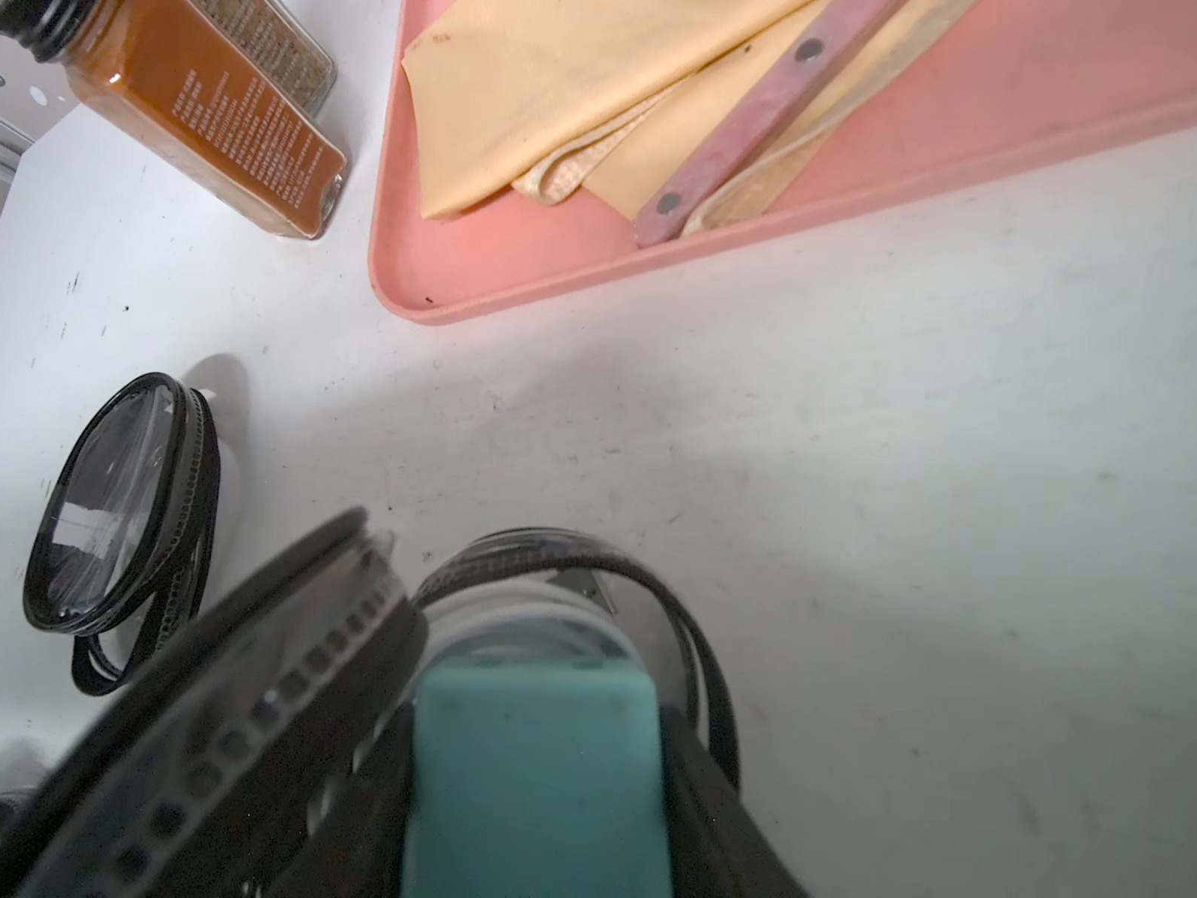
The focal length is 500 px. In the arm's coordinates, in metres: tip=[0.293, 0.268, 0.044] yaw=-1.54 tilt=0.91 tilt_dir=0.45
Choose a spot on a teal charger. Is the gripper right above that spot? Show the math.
Teal charger: pixel (534, 801)
Spot straight below the gripper: (539, 731)
Error right in the picture ≈ 0.009 m
Error up in the picture ≈ -0.006 m
Picture right, in the arm's axes = (cos(yaw), sin(yaw)) = (cos(-1.54), sin(-1.54)) = (0.031, -1.000)
Picture up, in the arm's axes = (-sin(yaw), cos(yaw)) = (1.000, 0.031)
Move = error right × picture right + error up × picture up = 0.009 × (0.031, -1.000) + (-0.006) × (1.000, 0.031) = (-0.006, -0.009) m
New position = tip + move = (0.293, 0.268) + (-0.006, -0.009) = (0.287, 0.259) m
Distance to move = √((-0.006)² + (-0.009)²) = 0.011 m
Lined up (within 0.02 m)? 0.011 < 0.02, so yes
